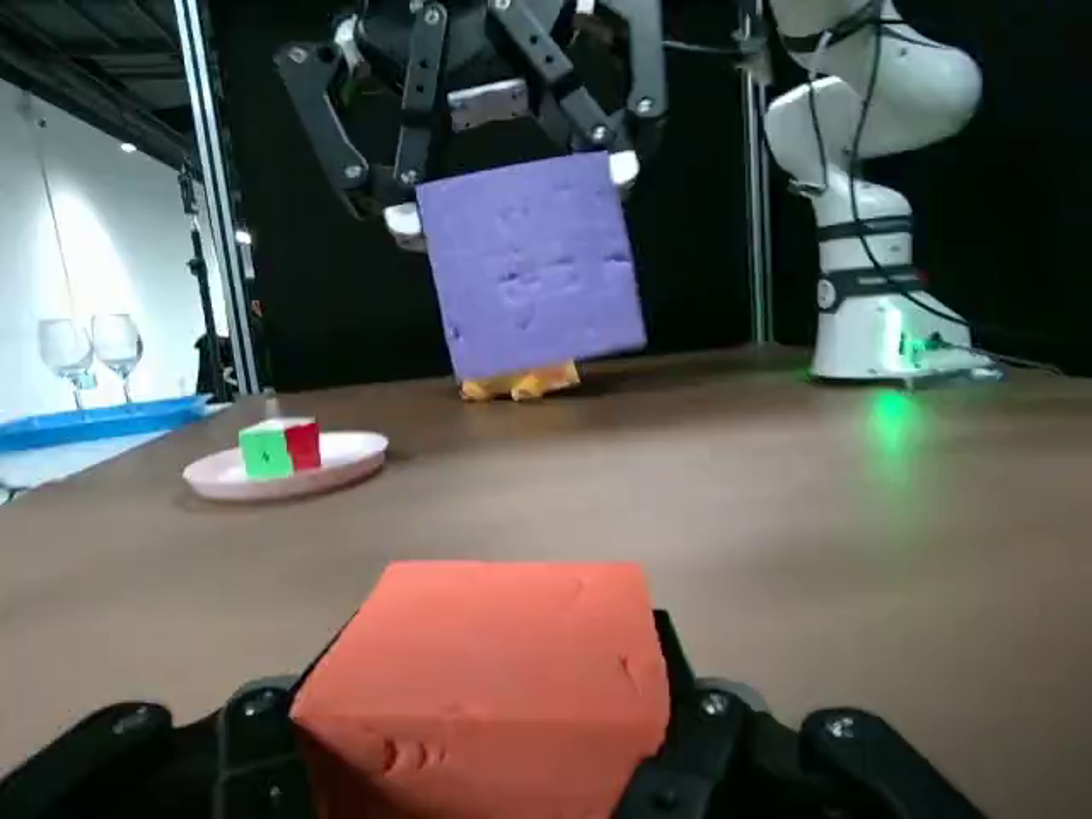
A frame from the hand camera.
**Question:** Give your best guess for how wide the small coloured cube at 278,447 is. Roughly is fine. Answer in a sentence.
**Answer:** Measured across, the small coloured cube at 278,447 comes to 6cm.

**Question:** Give your best guess for how wide the purple block at 529,243 is. Roughly is fine. Answer in a sentence.
**Answer:** Measured across, the purple block at 529,243 comes to 8cm.

**Question:** which of the purple block at 529,243 and the orange foam block at 487,690 does the camera see from farther away
Answer in a sentence.
**Answer:** Of the pair the purple block at 529,243 and the orange foam block at 487,690, the one farther out is the purple block.

**Question:** From where this photo was taken, how far away is the small coloured cube at 278,447? Roughly is fine. Answer in a sentence.
**Answer:** From the look of it, the small coloured cube at 278,447 is 58cm from the camera.

**Question:** Distance from the purple block at 529,243 to the orange foam block at 487,690? Roughly is fine. Answer in a sentence.
**Answer:** The real-world distance between the orange foam block at 487,690 and the purple block at 529,243 is approximately 21cm.

